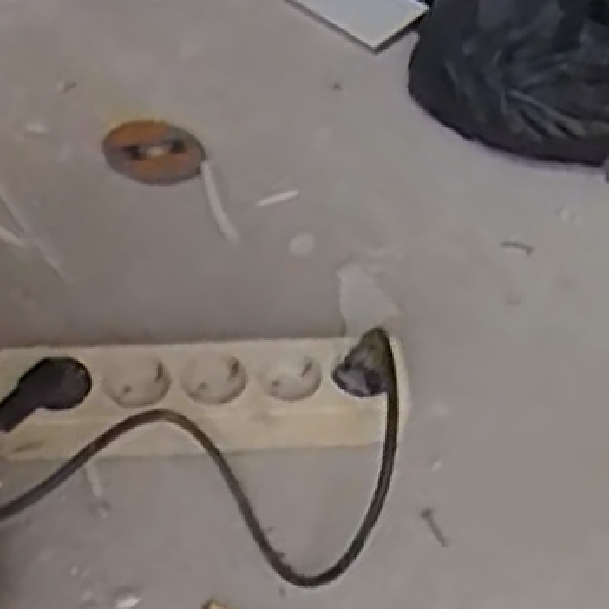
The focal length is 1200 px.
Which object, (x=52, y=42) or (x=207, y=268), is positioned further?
(x=52, y=42)

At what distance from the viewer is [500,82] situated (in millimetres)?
877

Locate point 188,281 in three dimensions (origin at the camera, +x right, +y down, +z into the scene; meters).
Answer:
(-0.081, -0.016, 0.830)

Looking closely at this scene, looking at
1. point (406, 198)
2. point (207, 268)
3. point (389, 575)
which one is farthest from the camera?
point (406, 198)

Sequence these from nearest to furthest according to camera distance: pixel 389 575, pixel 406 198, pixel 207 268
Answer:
pixel 389 575 → pixel 207 268 → pixel 406 198

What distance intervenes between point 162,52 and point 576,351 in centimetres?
45.1

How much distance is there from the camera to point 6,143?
2.992ft

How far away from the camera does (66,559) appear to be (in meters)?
0.67

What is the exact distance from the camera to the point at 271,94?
1.01 metres

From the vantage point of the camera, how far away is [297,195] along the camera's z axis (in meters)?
0.90

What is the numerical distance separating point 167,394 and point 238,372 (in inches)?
1.84

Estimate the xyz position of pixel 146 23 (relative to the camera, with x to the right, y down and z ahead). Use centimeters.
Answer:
(-13.9, -24.6, 105.5)

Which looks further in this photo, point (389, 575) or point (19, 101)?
point (19, 101)

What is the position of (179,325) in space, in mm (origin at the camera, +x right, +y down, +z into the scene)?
(-83, 14, 797)

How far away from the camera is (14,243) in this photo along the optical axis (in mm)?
841

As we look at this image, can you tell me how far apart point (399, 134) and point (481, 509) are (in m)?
0.39

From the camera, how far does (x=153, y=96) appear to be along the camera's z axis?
3.199 ft

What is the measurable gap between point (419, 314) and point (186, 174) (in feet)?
0.73

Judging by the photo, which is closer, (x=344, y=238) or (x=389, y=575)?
(x=389, y=575)

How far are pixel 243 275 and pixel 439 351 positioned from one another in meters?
0.15

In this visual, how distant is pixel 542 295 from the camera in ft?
2.75

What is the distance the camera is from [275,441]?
70.6 cm

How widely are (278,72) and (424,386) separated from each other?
382 millimetres
